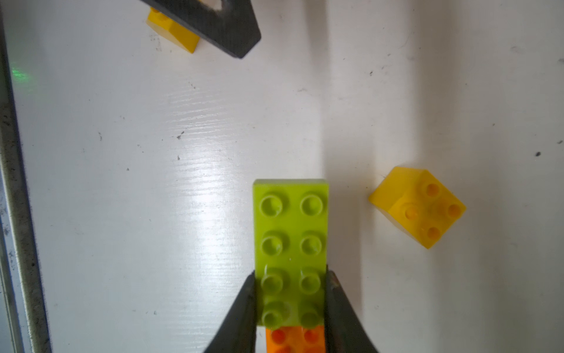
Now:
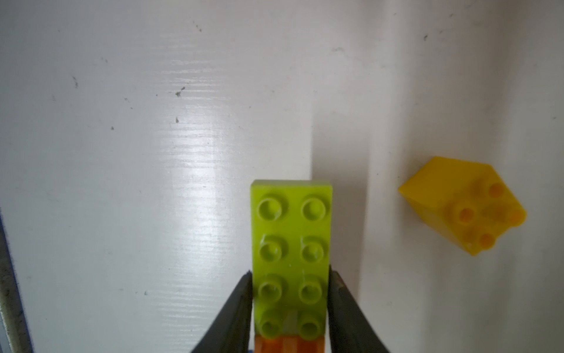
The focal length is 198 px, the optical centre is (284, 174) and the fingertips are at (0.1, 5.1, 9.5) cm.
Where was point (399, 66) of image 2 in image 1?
[353, 97]
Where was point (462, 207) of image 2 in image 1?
[412, 206]
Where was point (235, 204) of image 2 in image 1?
[229, 224]
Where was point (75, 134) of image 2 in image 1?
[98, 177]
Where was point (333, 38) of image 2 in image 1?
[297, 82]
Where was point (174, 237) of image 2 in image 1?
[179, 257]
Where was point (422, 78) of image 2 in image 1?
[374, 104]
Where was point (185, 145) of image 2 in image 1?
[186, 177]
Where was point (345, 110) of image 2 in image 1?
[313, 136]
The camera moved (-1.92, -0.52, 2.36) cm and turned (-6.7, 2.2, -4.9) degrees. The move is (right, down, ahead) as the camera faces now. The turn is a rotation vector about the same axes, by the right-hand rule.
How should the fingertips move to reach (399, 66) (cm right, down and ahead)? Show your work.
In image 1: (353, 97)
Lens distortion: small
Corrected for the turn = (353, 97) rotated by (6.7, -2.2, 4.9) degrees = (356, 77)
Parallax in x = 356 − 399 = -43 px
Pixels from centre = 356 − 284 = 72 px
Depth = (focal length × move right − pixels from centre × move ahead) / parallax = (198 × (-1.92) − 72 × 2.36) / (-43) = (-380.16 − 169.92) / (-43) = -550.08 / (-43) = 12.8 cm
Right of the camera ≈ 7.4 cm
Down from the camera ≈ -6.5 cm
Offset = (right, down, depth) − fingertips = (7.4, -6.5, 12.8) − (0.1, 5.1, 9.5) = (7.3, -11.6, 3.3) cm
Would closing now pinch that exact spot? no
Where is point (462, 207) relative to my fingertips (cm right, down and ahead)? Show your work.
In image 1: (412, 206)
Lens distortion: small
Corrected for the turn = (412, 206) rotated by (6.7, -2.2, 4.9) degrees = (398, 192)
Parallax in x = 398 − 462 = -64 px
Pixels from centre = 398 − 284 = 114 px
Depth = (focal length × move right − pixels from centre × move ahead) / parallax = (198 × (-1.92) − 114 × 2.36) / (-64) = (-380.16 − 269.04) / (-64) = -649.2 / (-64) = 10.1 cm
Right of the camera = (x − centre x) × depth / focal length = (462 − 284) × 10.1 / 198 = 9.1 cm
Down from the camera = (y − centre y) × depth / focal length = (207 − 174) × 10.1 / 198 = 1.7 cm
Offset = (right, down, depth) − fingertips = (9.1, 1.7, 10.1) − (0.1, 5.1, 9.5) = (9.0, -3.4, 0.6) cm
Would closing now pinch that exact spot? no
